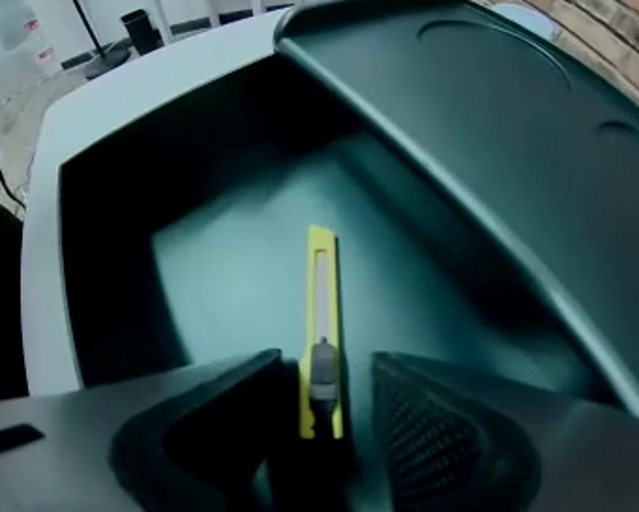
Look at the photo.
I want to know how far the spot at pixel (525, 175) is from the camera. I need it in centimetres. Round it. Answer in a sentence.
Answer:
It's roughly 7 cm from the lens.
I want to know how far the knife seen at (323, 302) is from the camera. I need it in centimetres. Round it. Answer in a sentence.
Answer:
It's roughly 12 cm from the lens.
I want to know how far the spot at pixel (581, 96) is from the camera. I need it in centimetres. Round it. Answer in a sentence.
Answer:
It's roughly 8 cm from the lens.
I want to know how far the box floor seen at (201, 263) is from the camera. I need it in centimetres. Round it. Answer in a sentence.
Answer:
It's roughly 13 cm from the lens.
